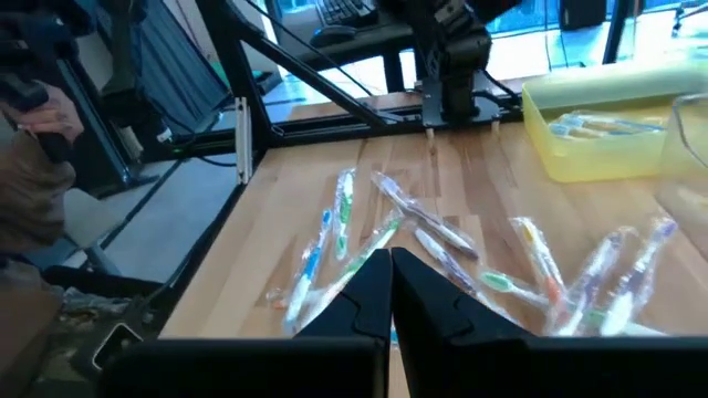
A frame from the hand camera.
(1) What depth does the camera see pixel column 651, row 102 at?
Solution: 53.9 centimeters
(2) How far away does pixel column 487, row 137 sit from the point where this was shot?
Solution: 57.1 centimeters
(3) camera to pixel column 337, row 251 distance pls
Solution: 43.1 centimeters
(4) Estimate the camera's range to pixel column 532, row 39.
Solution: 310.1 centimeters
